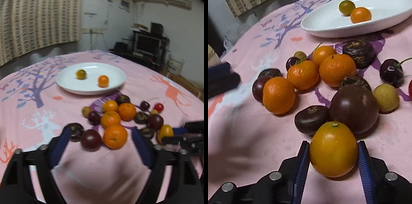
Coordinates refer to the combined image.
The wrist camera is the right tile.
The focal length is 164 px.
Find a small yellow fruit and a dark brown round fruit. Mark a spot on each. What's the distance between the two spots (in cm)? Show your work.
Small yellow fruit: pixel (386, 98), depth: about 13.7 cm
Dark brown round fruit: pixel (311, 119), depth: about 14.3 cm
Difference across the image: about 6.8 cm
Depth difference = 14.3 - 13.7 = 0.6 cm
Distance = sqrt(difference across the image^2 + depth difference^2) = sqrt(6.8^2 + 0.6^2) = 6.8 cm
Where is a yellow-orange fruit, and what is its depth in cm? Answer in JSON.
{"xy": [333, 149], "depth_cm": 10.4}
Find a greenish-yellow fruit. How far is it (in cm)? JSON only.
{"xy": [347, 8], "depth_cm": 32.1}
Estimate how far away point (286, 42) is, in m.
0.359
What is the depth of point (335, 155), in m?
0.103
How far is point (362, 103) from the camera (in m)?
0.121
